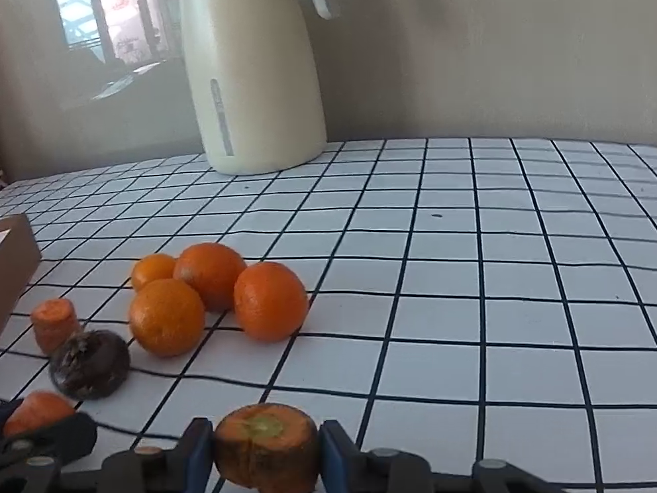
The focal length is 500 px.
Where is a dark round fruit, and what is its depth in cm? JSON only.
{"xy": [88, 368], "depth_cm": 22.7}
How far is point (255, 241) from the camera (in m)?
0.356
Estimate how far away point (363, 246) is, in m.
0.319
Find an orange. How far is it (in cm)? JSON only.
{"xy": [269, 293], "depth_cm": 23.4}
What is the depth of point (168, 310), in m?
0.239
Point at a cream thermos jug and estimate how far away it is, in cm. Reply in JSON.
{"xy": [250, 63], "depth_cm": 42.3}
